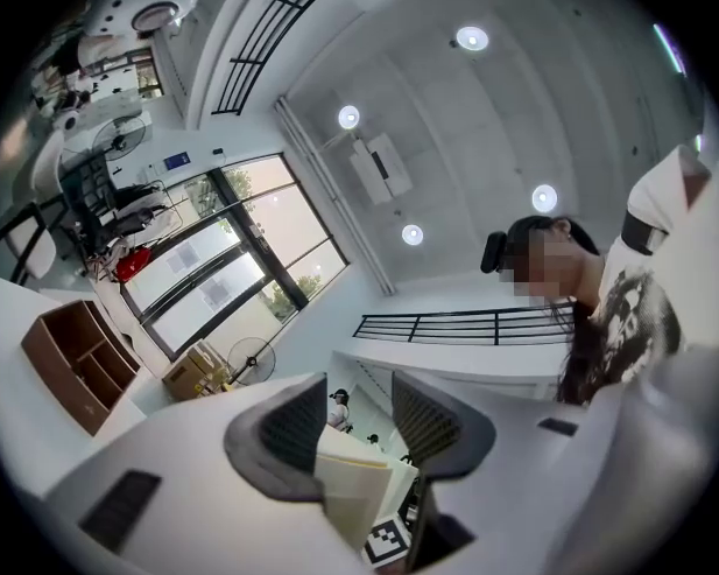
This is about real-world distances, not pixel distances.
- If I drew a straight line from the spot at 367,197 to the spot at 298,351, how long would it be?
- I get 4.352 meters.
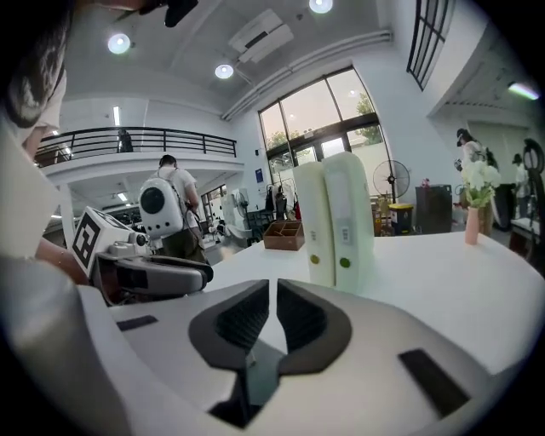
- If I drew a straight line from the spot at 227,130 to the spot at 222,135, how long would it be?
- I get 0.411 meters.
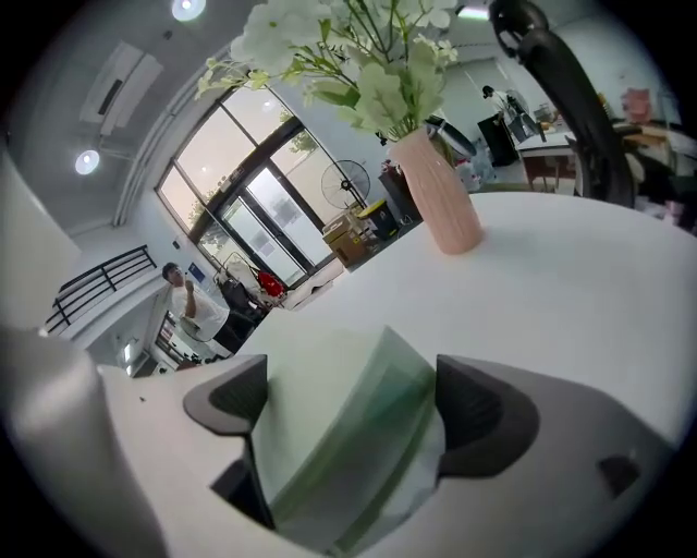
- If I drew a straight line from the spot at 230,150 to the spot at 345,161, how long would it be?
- I get 2.372 meters.
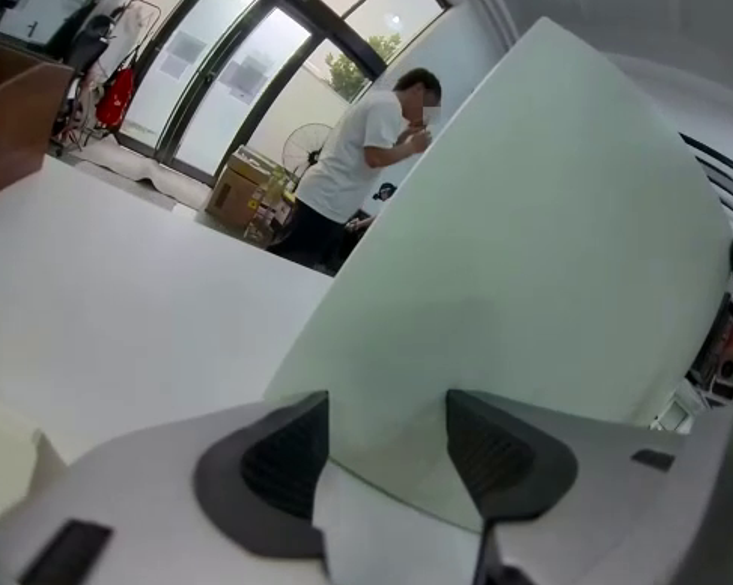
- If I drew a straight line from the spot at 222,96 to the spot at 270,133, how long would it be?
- I get 0.733 meters.
